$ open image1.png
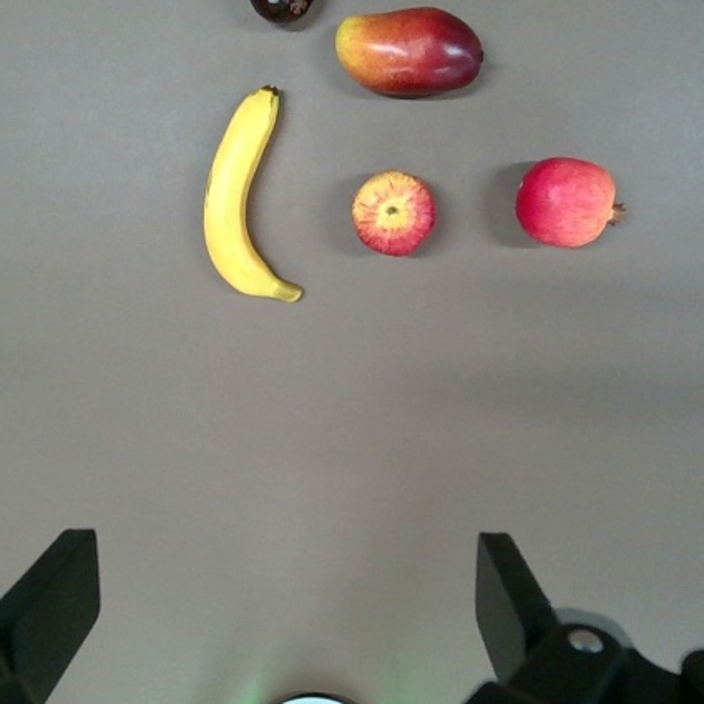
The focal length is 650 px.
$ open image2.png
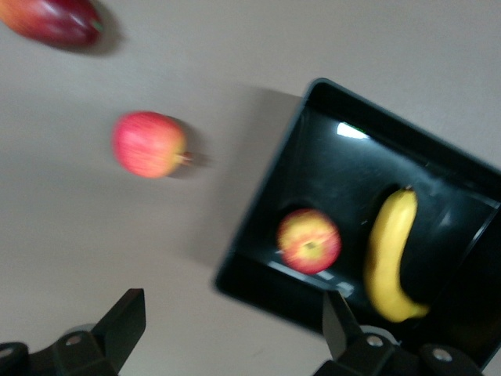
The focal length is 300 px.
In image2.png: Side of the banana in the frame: right.
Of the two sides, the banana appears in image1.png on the left.
